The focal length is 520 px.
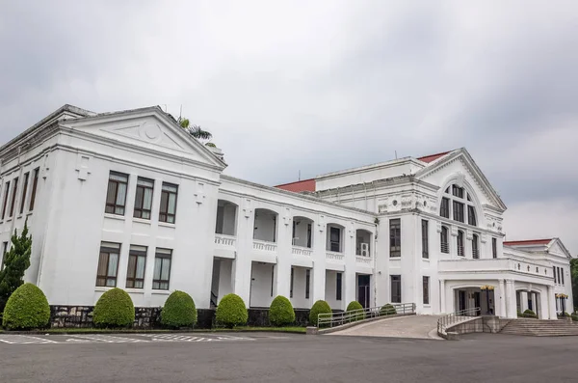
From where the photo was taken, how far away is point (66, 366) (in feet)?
34.3

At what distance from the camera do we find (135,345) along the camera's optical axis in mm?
15391

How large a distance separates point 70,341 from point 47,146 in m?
10.2

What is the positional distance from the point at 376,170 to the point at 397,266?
745 centimetres

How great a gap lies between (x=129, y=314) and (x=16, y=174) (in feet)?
32.2

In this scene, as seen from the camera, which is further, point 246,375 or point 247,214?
point 247,214

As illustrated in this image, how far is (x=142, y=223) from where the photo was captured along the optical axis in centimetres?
2414

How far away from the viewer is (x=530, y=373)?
41.4 feet

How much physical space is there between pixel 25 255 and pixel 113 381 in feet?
43.8

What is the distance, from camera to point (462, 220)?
41.0 meters

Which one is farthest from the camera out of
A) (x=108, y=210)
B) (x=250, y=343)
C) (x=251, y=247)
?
(x=251, y=247)

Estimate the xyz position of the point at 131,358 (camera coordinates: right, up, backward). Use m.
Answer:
(-3.68, -3.90, -12.18)

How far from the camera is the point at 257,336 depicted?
73.8ft

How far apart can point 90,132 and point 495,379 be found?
18.7 m

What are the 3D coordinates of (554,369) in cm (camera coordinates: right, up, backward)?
(691, -464, -1355)

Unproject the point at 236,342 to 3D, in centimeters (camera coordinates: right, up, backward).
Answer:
(-182, -523, -1802)

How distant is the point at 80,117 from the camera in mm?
22734

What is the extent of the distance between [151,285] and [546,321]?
24.5 metres

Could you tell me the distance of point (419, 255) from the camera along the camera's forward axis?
35.7 metres

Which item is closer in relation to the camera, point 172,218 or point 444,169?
point 172,218

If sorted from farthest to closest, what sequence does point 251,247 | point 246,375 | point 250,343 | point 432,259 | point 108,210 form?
point 432,259 > point 251,247 > point 108,210 > point 250,343 > point 246,375

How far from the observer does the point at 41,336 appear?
1812 centimetres

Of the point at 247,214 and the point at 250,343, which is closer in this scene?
the point at 250,343
